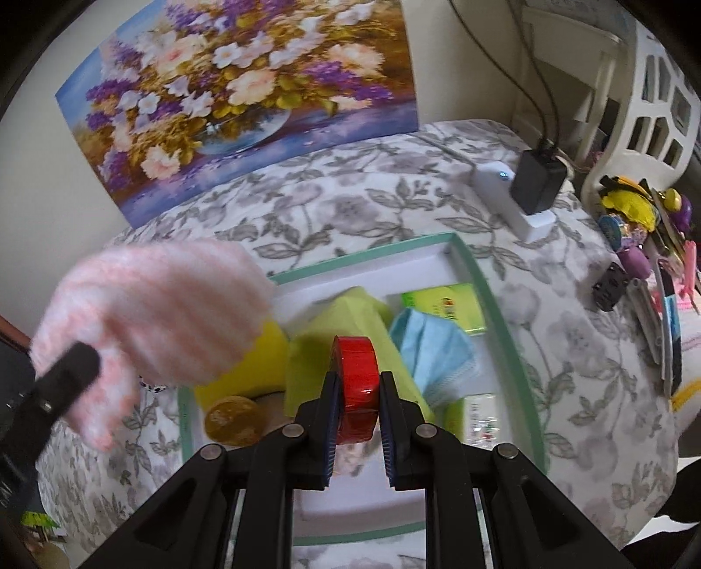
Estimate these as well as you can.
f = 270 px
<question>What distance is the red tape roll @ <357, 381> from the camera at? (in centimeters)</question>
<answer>10.7 cm.</answer>
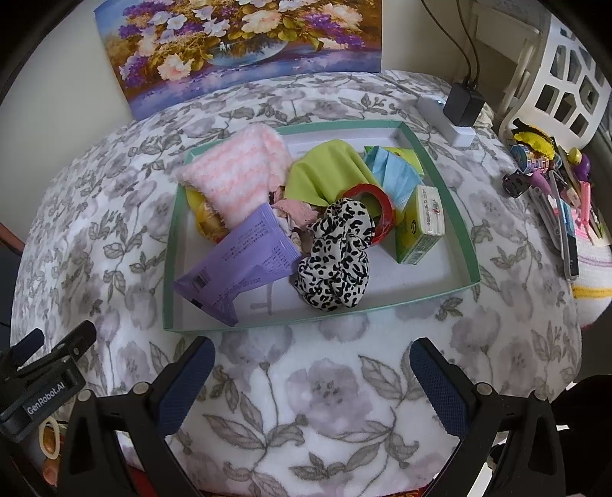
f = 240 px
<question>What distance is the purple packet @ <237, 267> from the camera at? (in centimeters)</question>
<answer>16.5 cm.</answer>
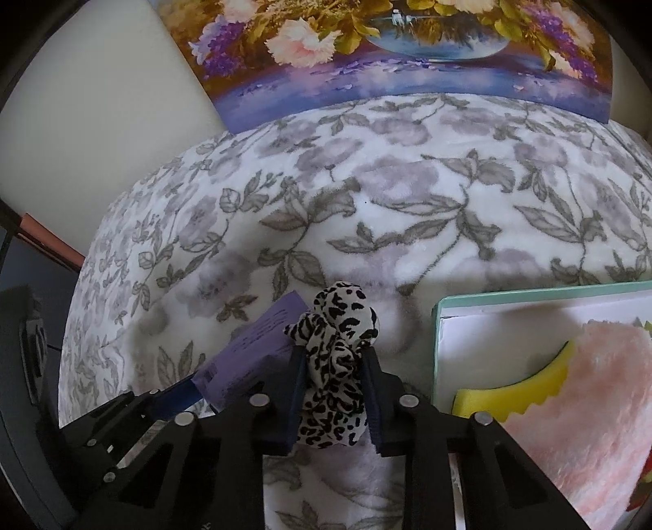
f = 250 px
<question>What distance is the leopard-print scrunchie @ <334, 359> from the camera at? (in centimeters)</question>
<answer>10.8 cm.</answer>
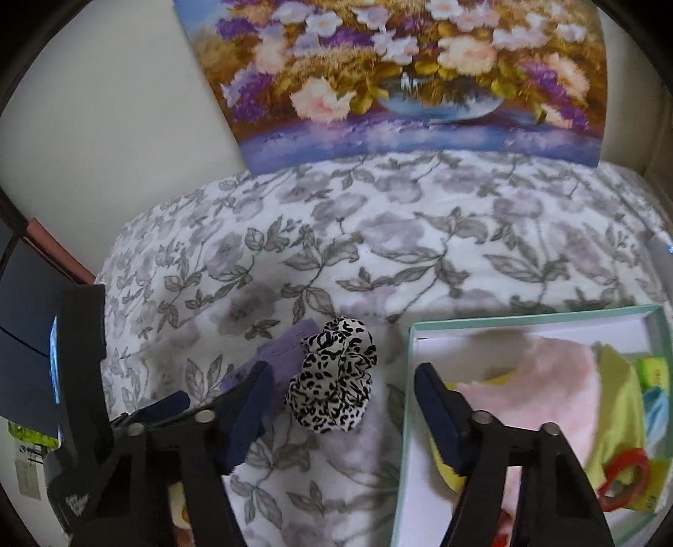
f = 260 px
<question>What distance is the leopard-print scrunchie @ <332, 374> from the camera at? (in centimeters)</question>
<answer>16.1 cm.</answer>
